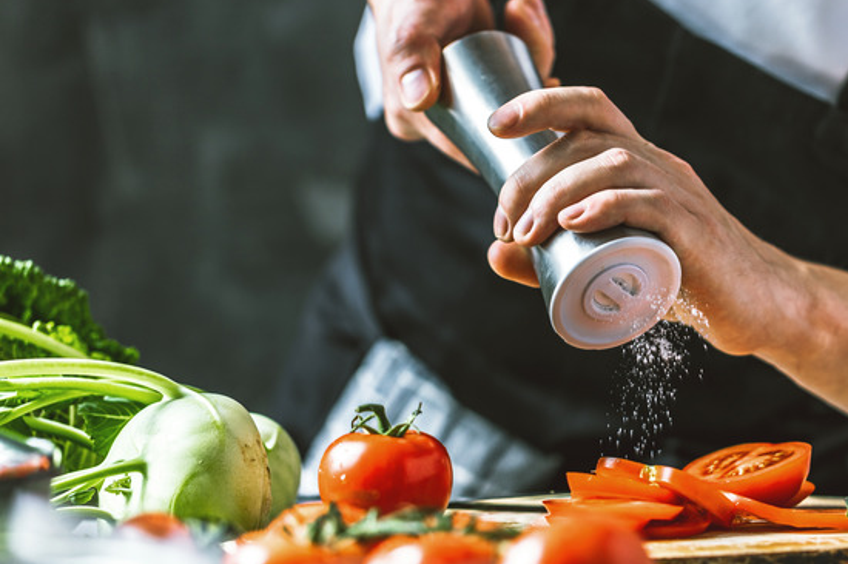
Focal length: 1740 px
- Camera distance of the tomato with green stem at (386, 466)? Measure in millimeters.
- I'd estimate 870 millimeters.
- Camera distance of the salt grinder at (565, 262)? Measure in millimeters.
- I'd estimate 859 millimeters.
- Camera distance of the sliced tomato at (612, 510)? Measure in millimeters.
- I'd estimate 877 millimeters.
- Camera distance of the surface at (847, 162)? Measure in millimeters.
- I'd estimate 1216 millimeters.
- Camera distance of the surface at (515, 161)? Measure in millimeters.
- I'd estimate 923 millimeters.
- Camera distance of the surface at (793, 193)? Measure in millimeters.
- I'd estimate 1236 millimeters.
